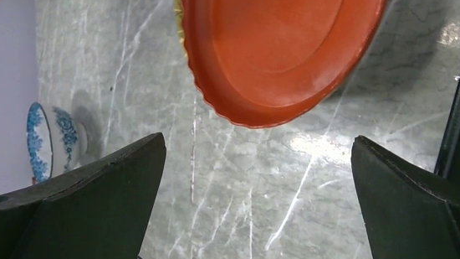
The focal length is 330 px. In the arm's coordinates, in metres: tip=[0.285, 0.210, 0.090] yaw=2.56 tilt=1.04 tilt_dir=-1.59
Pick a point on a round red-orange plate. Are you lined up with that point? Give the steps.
Round red-orange plate: pixel (286, 12)
Spot straight below the gripper: (345, 126)
Gap right in the picture ≈ -0.034 m
Gap up in the picture ≈ 0.074 m
Picture right, in the arm's axes = (cos(yaw), sin(yaw)) = (cos(2.56), sin(2.56)) = (-0.836, 0.549)
Picture up, in the arm's axes = (-sin(yaw), cos(yaw)) = (-0.549, -0.836)
Move = gap right × picture right + gap up × picture up = -0.034 × (-0.836, 0.549) + 0.074 × (-0.549, -0.836) = (-0.012, -0.081) m
Target = tip + move = (0.285, 0.210) + (-0.012, -0.081) = (0.273, 0.129) m
Distance to move = √((-0.012)² + (-0.081)²) = 0.082 m
Lined up (within 0.02 m)? 0.082 ≥ 0.02, so no
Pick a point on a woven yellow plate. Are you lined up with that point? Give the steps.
Woven yellow plate: pixel (188, 29)
Spot straight below the gripper: (345, 126)
Gap right in the picture ≈ -0.119 m
Gap up in the picture ≈ 0.070 m
Picture right, in the arm's axes = (cos(yaw), sin(yaw)) = (cos(2.56), sin(2.56)) = (-0.836, 0.549)
Picture up, in the arm's axes = (-sin(yaw), cos(yaw)) = (-0.549, -0.836)
Move = gap right × picture right + gap up × picture up = -0.119 × (-0.836, 0.549) + 0.070 × (-0.549, -0.836) = (0.061, -0.124) m
Target = tip + move = (0.285, 0.210) + (0.061, -0.124) = (0.346, 0.086) m
Distance to move = √(0.061² + (-0.124)²) = 0.138 m
Lined up (within 0.02 m)? 0.138 ≥ 0.02, so no
